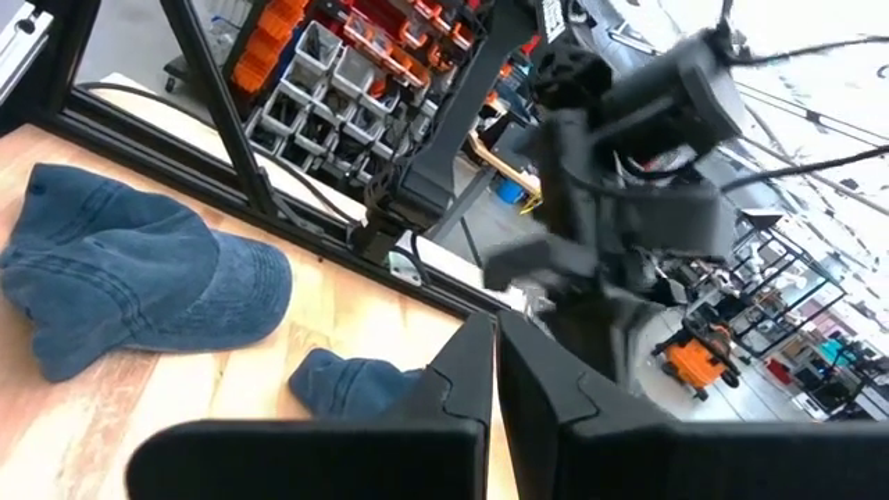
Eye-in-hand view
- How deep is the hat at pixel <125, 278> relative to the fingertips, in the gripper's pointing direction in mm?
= 169
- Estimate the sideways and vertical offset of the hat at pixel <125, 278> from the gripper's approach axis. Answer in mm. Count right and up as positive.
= [-218, -61]
